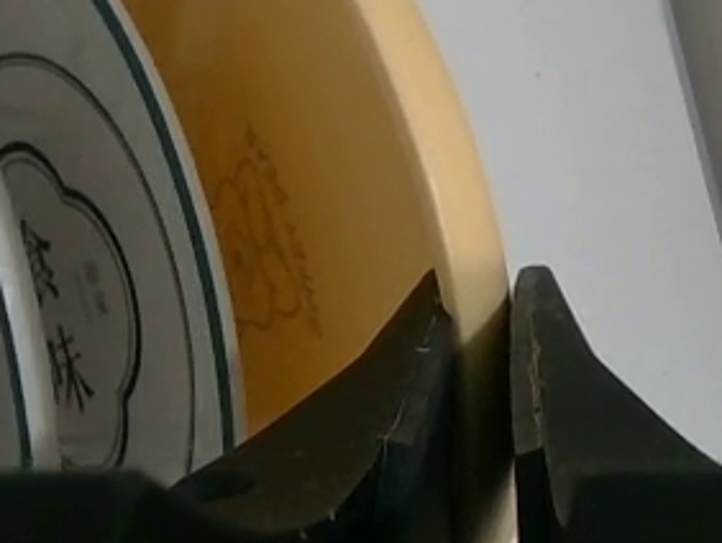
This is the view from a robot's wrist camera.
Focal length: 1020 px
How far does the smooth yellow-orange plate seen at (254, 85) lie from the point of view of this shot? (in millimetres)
195 millimetres
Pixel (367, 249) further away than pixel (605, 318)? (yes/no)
no
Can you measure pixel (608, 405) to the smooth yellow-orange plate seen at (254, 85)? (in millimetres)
122 millimetres
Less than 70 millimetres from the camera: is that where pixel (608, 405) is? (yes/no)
no
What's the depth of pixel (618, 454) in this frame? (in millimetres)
79 millimetres
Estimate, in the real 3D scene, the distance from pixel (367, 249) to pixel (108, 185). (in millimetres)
47 millimetres
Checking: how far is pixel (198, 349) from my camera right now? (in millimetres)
178 millimetres
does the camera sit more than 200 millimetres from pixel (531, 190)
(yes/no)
yes
